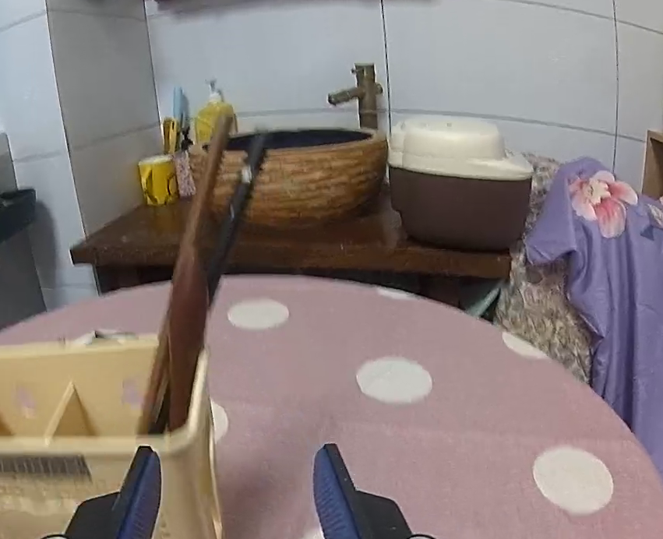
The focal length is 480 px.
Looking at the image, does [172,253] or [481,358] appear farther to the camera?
[172,253]

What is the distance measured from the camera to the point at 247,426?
0.371 meters

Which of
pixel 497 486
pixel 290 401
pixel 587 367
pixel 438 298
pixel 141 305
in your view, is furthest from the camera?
pixel 438 298

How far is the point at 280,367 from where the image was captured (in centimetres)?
45.2

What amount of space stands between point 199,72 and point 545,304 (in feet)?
3.119

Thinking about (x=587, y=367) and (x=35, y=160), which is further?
(x=35, y=160)

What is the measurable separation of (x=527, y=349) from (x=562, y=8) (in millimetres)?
934

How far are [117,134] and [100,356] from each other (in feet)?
3.082

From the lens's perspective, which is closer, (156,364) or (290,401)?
(156,364)

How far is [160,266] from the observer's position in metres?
0.854

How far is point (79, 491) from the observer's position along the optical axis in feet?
0.476

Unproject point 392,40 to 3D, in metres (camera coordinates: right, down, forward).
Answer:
(0.164, -0.542, 1.044)

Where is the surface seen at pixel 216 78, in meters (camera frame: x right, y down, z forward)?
(-0.267, -0.491, 1.122)

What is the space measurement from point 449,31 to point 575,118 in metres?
0.366

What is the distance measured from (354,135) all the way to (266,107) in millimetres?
268

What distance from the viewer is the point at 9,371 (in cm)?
19.4

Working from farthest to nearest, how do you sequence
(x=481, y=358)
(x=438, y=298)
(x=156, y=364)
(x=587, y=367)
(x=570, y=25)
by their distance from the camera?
1. (x=570, y=25)
2. (x=438, y=298)
3. (x=587, y=367)
4. (x=481, y=358)
5. (x=156, y=364)

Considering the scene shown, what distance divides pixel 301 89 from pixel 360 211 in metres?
0.420

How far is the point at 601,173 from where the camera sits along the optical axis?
73.0 cm

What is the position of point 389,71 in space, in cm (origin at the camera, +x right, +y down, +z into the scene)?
(15.4, -47.2, 107.4)

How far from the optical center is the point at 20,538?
0.155 meters

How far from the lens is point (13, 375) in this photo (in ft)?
0.639

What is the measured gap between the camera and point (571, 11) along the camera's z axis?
3.088ft
